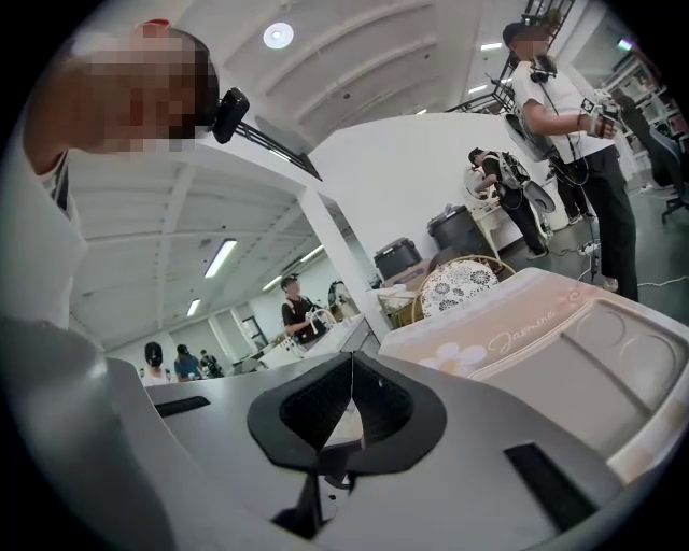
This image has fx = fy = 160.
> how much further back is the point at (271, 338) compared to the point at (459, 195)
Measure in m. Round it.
2.7
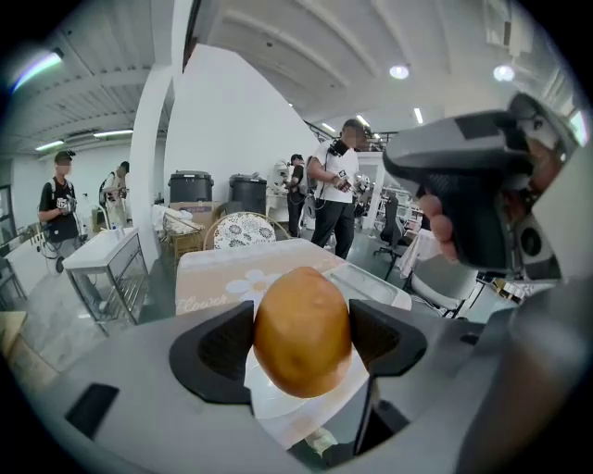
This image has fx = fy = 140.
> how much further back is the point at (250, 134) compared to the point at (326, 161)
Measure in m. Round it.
1.2
